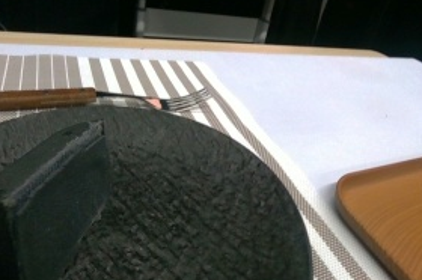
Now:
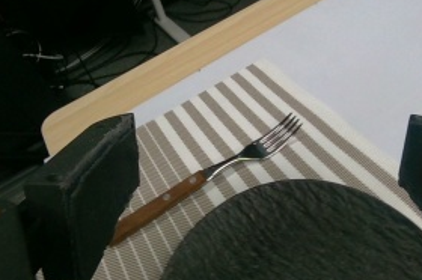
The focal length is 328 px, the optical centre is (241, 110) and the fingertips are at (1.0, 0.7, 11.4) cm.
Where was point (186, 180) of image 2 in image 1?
[74, 90]
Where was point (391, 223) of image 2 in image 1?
[252, 171]
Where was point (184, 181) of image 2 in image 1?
[71, 89]
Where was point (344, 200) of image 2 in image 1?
[208, 137]
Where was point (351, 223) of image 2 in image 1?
[208, 151]
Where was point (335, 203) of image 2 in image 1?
[198, 135]
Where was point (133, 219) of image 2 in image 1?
out of view
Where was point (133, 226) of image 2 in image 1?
out of view
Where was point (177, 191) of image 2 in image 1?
[58, 93]
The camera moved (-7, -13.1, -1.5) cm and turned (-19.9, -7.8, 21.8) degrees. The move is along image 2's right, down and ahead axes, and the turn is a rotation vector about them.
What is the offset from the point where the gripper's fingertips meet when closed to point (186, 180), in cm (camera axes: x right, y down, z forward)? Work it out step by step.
Same point in image 1: (74, 90)
Lens distortion: small
Without the rotation = (74, 90) rotated by (19.9, 7.8, -21.8) degrees = (103, 33)
Shift in y = 33 - 180 = -147 px
Pixels from centre = 33 - 110 = -77 px
Depth = (focal length · move down - pixels from centre · move ahead) / shift = (328 · (-13.1) - (-77) · (-1.5)) / (-147) = (-4296.8 - 115.5) / (-147) = -4412.3 / (-147) = 30.0 cm
Right of the camera = (x - centre x) · depth / focal length = (186 - 241) · 30.0 / 328 = -5.0 cm
Down from the camera = (y - centre y) · depth / focal length = (180 - 110) · 30.0 / 328 = 6.4 cm
From the fingertips = (right, down, depth) - fingertips = (-5.0, 6.4, 30.0) - (1.0, 0.7, 11.4) = (-6.0, 5.7, 18.6) cm
Between the fingers? no
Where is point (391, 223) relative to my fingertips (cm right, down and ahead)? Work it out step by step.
Same point in image 1: (252, 171)
Lens distortion: small
Without the rotation = (252, 171) rotated by (19.9, 7.8, -21.8) degrees = (297, 41)
Shift in y = 41 - 223 = -182 px
Pixels from centre = 41 - 110 = -69 px
Depth = (focal length · move down - pixels from centre · move ahead) / shift = (328 · (-13.1) - (-69) · (-1.5)) / (-182) = (-4296.8 - 103.5) / (-182) = -4400.3 / (-182) = 24.2 cm
Right of the camera = (x - centre x) · depth / focal length = (391 - 241) · 24.2 / 328 = 11.1 cm
Down from the camera = (y - centre y) · depth / focal length = (223 - 110) · 24.2 / 328 = 8.3 cm
From the fingertips = (right, down, depth) - fingertips = (11.1, 8.3, 24.2) - (1.0, 0.7, 11.4) = (10.1, 7.6, 12.8) cm
Between the fingers? no
